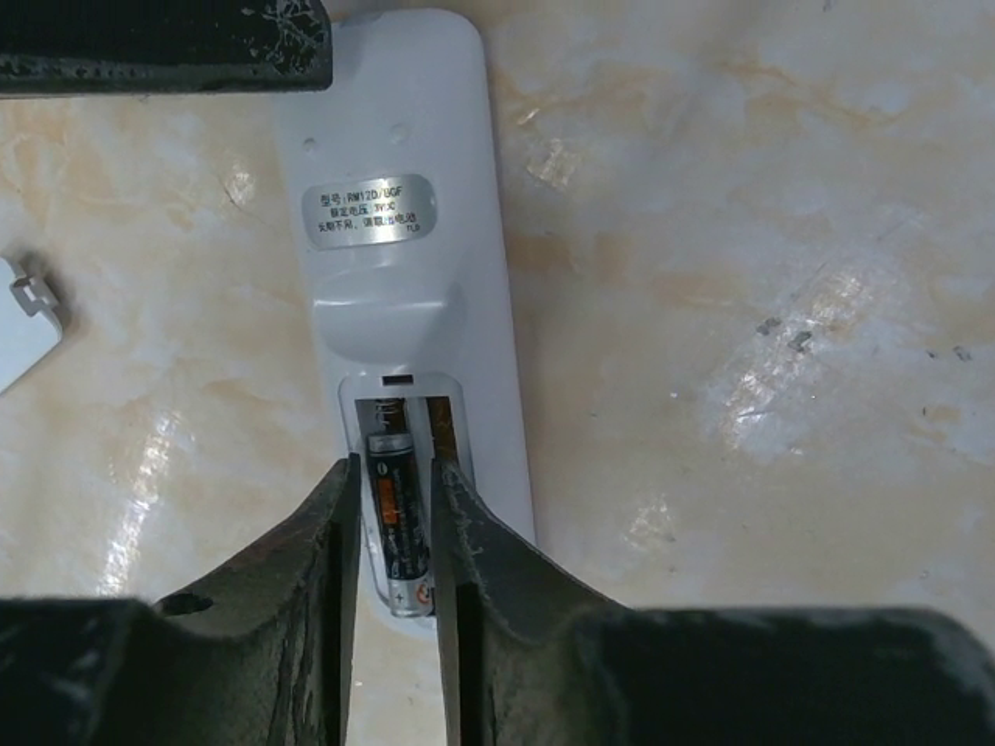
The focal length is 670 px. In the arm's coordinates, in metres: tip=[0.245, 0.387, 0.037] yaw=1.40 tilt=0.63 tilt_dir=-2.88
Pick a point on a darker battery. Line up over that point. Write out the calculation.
Darker battery: at (395, 515)
Where the gripper would land: (396, 470)
Error right in the picture: about 0.001 m
Error up in the picture: about -0.011 m
Picture right, in the arm's axes = (cos(yaw), sin(yaw)) = (cos(1.40), sin(1.40)) = (0.170, 0.985)
Picture up, in the arm's axes = (-sin(yaw), cos(yaw)) = (-0.985, 0.170)
Move = error right * picture right + error up * picture up = 0.001 * (0.170, 0.985) + (-0.011) * (-0.985, 0.170) = (0.011, -0.001) m
Target = tip + move = (0.245, 0.387) + (0.011, -0.001) = (0.256, 0.386) m
Length of the move = sqrt(0.011^2 + (-0.001)^2) = 0.011 m
Lined up before the move (within 0.02 m)? 0.011 < 0.02, so yes
